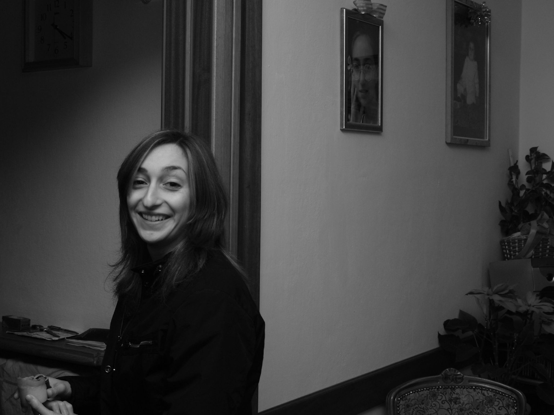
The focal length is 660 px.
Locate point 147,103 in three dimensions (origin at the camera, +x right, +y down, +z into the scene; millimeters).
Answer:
(-618, -494, 3129)

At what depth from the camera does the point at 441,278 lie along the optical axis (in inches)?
139

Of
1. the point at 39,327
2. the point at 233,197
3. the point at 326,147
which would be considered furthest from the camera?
the point at 39,327

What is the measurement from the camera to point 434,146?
345cm

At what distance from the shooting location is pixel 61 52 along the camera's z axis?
3.43 m

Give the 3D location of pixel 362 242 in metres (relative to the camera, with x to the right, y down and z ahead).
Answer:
(0.38, 0.16, 2.93)

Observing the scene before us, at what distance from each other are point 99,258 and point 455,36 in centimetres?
225

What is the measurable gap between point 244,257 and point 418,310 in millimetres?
1414

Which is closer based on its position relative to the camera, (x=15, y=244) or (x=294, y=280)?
(x=294, y=280)

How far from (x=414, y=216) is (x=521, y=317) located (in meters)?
0.82

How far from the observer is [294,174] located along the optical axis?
99.3 inches

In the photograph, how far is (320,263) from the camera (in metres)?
2.68

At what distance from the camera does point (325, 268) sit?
107 inches

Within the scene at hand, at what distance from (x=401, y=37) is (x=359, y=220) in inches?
36.8

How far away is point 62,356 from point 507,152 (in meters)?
2.94

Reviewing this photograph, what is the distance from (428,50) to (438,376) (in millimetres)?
1663

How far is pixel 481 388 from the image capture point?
2.61m

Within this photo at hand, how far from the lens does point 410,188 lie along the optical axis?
10.7 ft

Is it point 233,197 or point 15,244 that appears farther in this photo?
point 15,244

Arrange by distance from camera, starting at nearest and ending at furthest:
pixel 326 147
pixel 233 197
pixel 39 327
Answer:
pixel 233 197, pixel 326 147, pixel 39 327

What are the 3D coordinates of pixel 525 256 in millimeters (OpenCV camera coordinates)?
(1408, 277, 3723)

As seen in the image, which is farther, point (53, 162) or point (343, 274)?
point (53, 162)

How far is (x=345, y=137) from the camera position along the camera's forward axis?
2797mm
